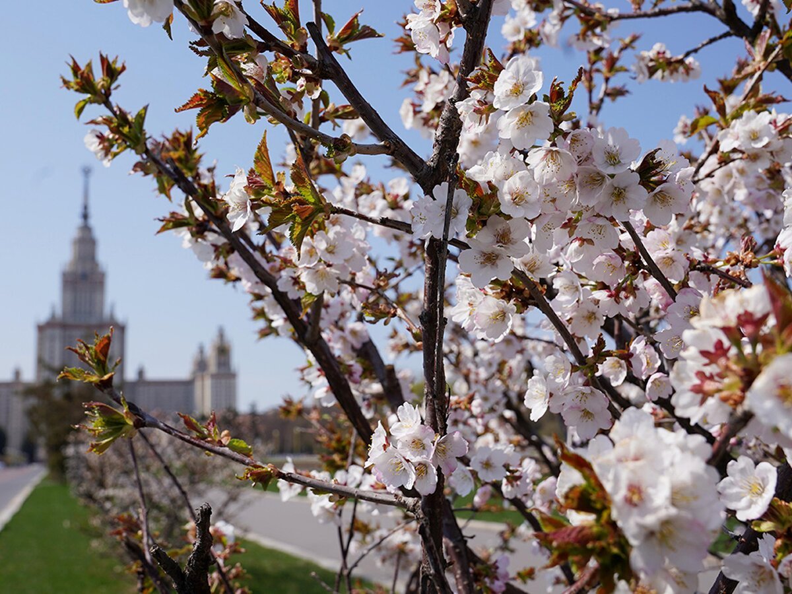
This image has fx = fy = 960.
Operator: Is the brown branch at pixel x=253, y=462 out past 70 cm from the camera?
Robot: Yes.
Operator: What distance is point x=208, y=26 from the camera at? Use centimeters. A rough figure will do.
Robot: Around 79 cm.
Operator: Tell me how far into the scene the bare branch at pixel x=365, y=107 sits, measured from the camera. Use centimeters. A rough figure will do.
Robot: Around 87 cm.
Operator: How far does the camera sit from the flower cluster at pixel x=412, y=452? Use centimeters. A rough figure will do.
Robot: Around 86 cm.
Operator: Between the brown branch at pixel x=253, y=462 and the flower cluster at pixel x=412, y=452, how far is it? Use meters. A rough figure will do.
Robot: Around 0.16 m.
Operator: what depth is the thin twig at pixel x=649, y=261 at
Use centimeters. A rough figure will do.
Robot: Around 90 cm.
